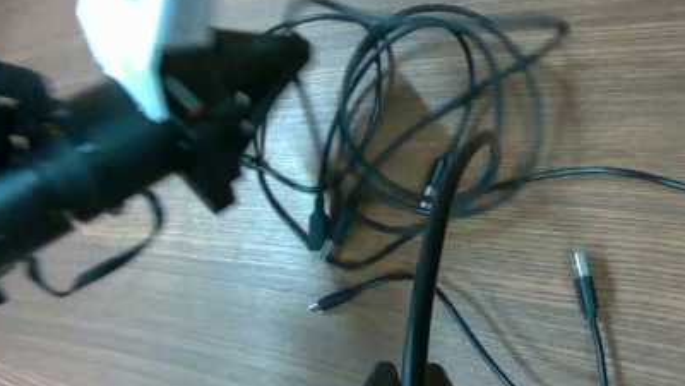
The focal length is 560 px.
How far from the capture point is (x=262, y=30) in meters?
0.44

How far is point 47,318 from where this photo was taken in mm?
519

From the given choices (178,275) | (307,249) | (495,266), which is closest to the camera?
(495,266)

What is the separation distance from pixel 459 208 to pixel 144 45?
18.0 centimetres

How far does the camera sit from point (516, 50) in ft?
1.02

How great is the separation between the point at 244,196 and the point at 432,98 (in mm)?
157

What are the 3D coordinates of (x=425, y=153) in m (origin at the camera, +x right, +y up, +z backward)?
(0.051, 0.024, -0.333)

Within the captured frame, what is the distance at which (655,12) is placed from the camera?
0.27 meters

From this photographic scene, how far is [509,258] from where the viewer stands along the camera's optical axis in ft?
0.95

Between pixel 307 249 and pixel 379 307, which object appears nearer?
pixel 379 307

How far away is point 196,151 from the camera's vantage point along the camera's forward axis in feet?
0.86

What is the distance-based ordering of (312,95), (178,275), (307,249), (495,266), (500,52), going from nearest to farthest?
(495,266)
(500,52)
(307,249)
(312,95)
(178,275)

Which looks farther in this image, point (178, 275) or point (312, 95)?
point (178, 275)

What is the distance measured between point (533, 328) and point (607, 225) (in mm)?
64

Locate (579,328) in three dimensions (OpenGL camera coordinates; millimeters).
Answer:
(117, -67, -263)

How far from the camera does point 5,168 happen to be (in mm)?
246

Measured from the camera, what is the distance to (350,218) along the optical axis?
354 mm

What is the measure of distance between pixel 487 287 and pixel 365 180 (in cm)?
10.4

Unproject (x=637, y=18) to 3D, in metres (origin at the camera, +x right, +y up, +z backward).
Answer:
(0.156, 0.093, -0.275)

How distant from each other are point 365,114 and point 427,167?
0.06 metres

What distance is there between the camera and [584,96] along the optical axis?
283 millimetres

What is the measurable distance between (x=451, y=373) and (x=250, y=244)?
0.559 ft

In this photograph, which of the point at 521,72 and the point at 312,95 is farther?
the point at 312,95
